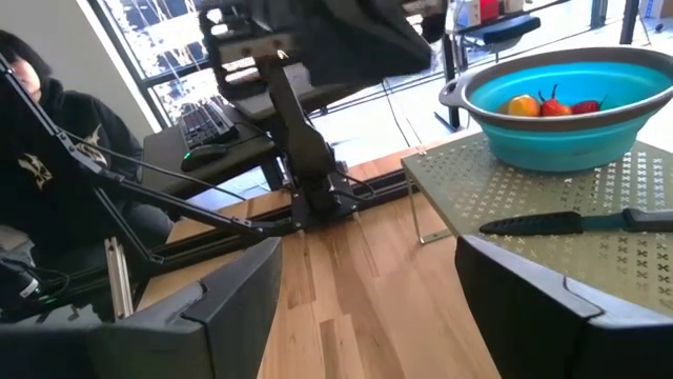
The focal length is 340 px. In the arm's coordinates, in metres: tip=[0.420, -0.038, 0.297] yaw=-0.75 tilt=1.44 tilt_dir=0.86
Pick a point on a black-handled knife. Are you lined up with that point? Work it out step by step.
Black-handled knife: pixel (573, 222)
Where the gripper would land if lowered straight down: below the image
Error right in the image ≈ 0.150 m
Error up in the image ≈ 0.152 m
Image right, in the arm's axes = (cos(yaw), sin(yaw)) = (cos(-0.75), sin(-0.75)) = (0.732, -0.682)
Image up, in the arm's axes = (-sin(yaw), cos(yaw)) = (0.682, 0.732)
Move = error right * image right + error up * image up = 0.150 * (0.732, -0.682) + 0.152 * (0.682, 0.732) = (0.213, 0.009) m
Goal = tip + move = (0.420, -0.038) + (0.213, 0.009) = (0.633, -0.029) m
Distance to move = sqrt(0.213^2 + 0.009^2) = 0.213 m
Lined up (within 0.02 m)? 0.213 >= 0.02, so no
